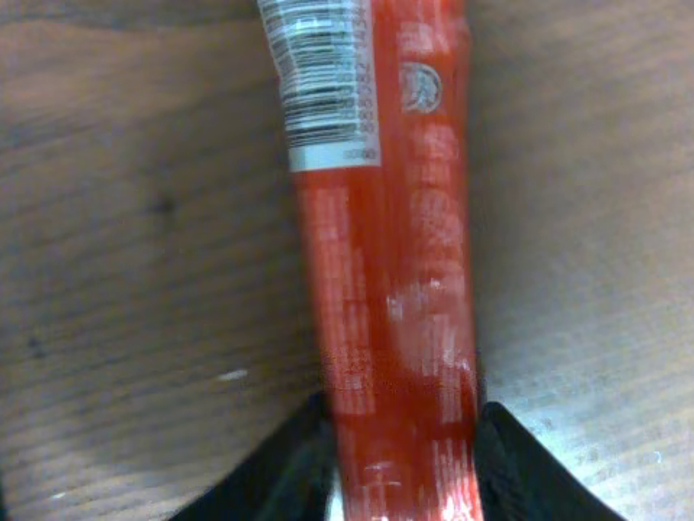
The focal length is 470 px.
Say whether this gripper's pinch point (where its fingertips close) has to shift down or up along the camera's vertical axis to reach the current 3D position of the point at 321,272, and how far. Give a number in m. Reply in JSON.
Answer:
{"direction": "up", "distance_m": 0.032}

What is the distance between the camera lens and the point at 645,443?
0.308ft

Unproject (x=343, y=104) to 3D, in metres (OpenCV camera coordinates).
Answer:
(0.000, -0.024, 0.074)

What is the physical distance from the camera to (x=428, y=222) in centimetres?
7.7

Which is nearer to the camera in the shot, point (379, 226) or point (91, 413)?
point (379, 226)

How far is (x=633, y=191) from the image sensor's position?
0.086m

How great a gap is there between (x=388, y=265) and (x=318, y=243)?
12 mm

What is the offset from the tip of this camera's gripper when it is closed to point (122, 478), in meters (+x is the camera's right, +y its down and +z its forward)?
(-0.053, 0.010, 0.004)

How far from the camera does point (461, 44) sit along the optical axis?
7.9 centimetres

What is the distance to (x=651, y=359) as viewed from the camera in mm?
91

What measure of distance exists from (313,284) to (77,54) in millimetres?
57

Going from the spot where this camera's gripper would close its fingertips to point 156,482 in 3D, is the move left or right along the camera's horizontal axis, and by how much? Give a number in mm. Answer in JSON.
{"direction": "left", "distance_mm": 47}

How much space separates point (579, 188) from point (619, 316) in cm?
2.7

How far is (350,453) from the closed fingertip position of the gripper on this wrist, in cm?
1.5

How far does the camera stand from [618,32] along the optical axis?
0.267 feet

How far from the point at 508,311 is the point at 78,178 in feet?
0.275

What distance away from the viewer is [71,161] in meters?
0.089

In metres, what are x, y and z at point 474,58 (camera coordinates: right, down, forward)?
(0.023, -0.037, 0.083)

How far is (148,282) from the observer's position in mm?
92

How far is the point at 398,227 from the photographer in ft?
0.250

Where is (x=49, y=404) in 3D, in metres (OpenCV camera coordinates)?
(-0.057, 0.028, 0.096)

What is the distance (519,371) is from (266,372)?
0.051 metres
